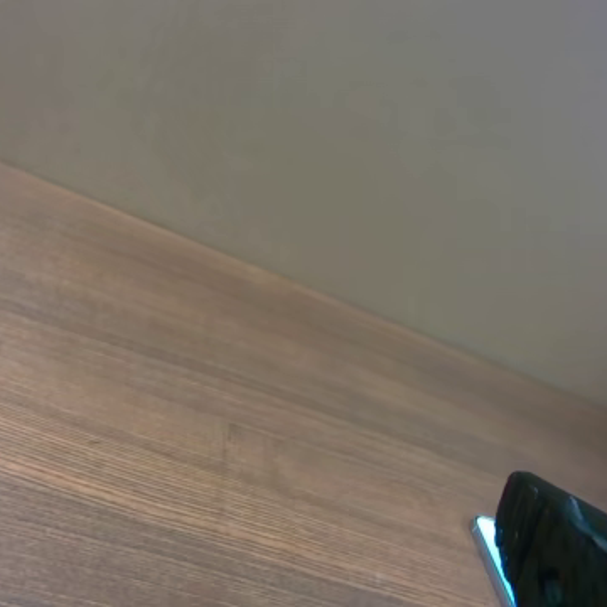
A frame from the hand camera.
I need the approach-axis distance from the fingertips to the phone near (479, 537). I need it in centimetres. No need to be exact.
21 cm
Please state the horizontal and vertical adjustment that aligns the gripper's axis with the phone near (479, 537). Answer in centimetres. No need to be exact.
right by 17 cm, down by 25 cm
